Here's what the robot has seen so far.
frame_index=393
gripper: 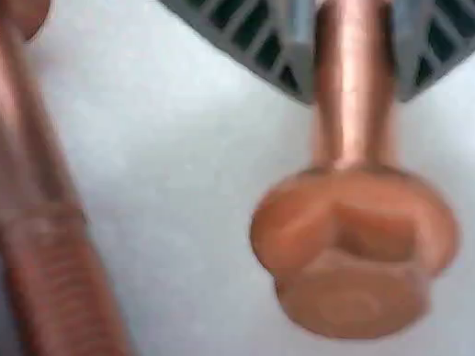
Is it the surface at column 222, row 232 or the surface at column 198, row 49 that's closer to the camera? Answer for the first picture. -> The surface at column 198, row 49
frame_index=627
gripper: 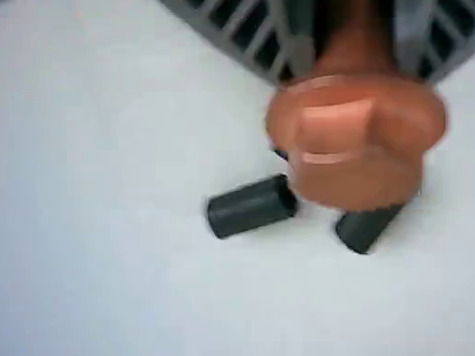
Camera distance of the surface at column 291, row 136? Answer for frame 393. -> 11.6 centimetres
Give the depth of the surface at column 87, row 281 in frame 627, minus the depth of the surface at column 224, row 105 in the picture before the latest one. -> 13.7 centimetres
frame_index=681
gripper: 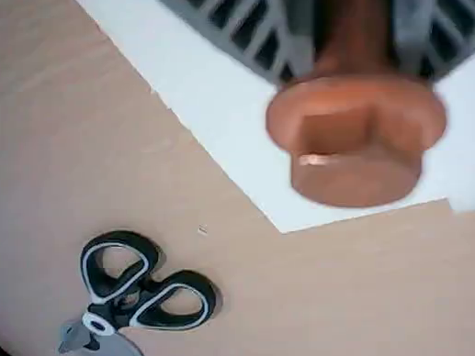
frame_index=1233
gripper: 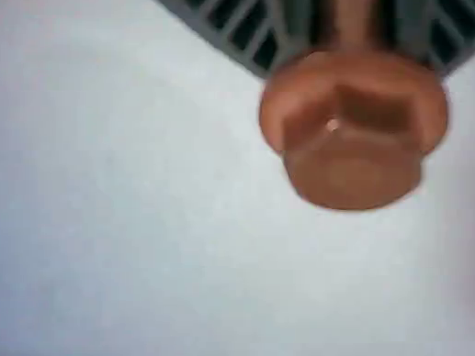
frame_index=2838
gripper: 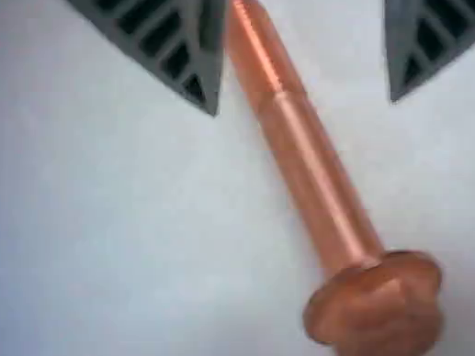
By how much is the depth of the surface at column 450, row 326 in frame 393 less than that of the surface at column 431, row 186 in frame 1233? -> 3.5 centimetres
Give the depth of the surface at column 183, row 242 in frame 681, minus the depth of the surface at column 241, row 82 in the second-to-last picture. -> 17.1 centimetres
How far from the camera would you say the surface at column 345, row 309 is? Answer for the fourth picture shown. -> 22.3 centimetres
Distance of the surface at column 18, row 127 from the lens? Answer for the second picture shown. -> 26.6 centimetres
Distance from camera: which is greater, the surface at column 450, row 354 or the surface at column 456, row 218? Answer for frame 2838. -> The surface at column 450, row 354
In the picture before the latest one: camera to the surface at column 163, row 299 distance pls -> 19.7 centimetres
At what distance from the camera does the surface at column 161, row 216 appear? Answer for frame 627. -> 26.9 centimetres
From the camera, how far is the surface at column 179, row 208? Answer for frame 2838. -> 14.7 centimetres
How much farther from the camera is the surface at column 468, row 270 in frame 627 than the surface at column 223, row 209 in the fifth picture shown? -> 14.6 centimetres
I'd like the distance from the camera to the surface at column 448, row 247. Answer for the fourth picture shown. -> 19.8 centimetres
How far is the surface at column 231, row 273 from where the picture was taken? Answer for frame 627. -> 26.8 centimetres
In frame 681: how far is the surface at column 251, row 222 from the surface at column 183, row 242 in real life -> 5.6 centimetres
